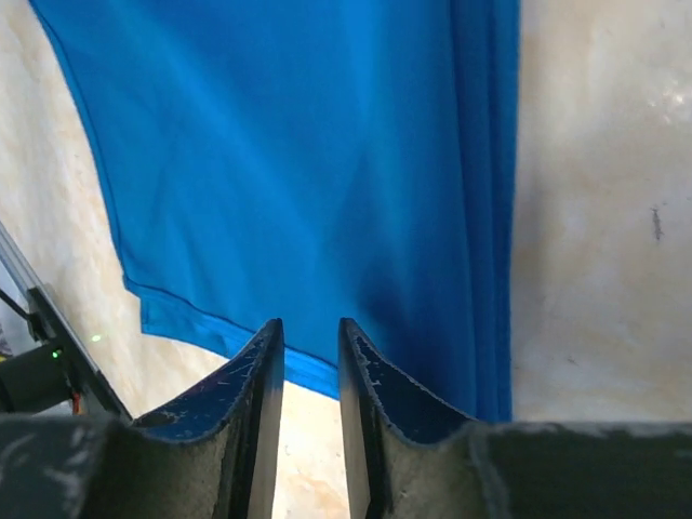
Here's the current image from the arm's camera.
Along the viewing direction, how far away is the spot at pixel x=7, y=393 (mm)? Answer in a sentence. Seen from the camera, the spot at pixel x=7, y=393 lies at a depth of 410 millimeters.
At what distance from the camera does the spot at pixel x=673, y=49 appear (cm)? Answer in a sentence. Looking through the camera, the spot at pixel x=673, y=49 is about 8.8 centimeters away.
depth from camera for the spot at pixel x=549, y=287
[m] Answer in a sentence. Measured from the camera, the spot at pixel x=549, y=287 is 0.117 meters away.
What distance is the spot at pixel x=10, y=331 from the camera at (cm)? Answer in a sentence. The spot at pixel x=10, y=331 sits 65.3 centimeters from the camera.
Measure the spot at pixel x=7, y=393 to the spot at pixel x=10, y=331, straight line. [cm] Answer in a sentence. Going straight from the spot at pixel x=7, y=393 to the spot at pixel x=10, y=331 covers 30.2 centimeters.
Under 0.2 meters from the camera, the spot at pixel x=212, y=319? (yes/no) no
